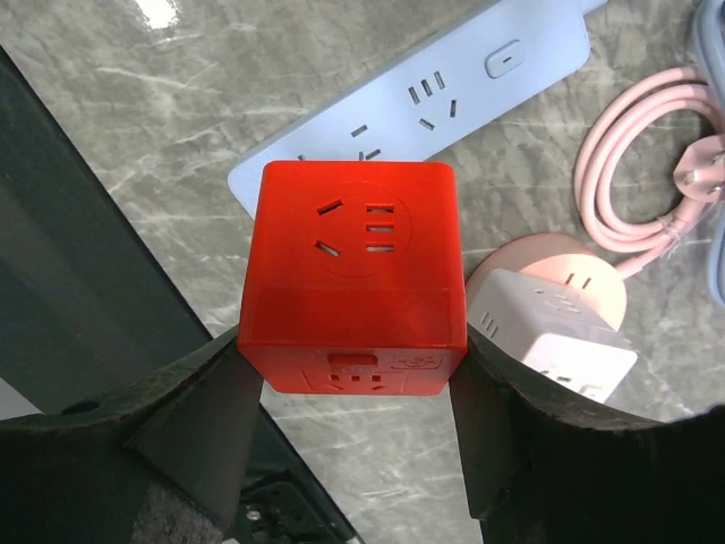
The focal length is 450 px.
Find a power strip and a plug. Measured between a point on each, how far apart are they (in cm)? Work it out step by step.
Power strip: pixel (482, 67), depth ≈ 19.5 cm
Plug: pixel (542, 323), depth ≈ 20.1 cm
Gap across the image ≈ 11.6 cm
Depth gap = 20.1 - 19.5 = 0.6 cm
Distance = √(gap across the image² + depth gap²) = √(11.6² + 0.6²) = 11.6 cm
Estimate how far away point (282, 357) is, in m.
0.12
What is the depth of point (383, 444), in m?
0.35
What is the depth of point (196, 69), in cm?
20.3
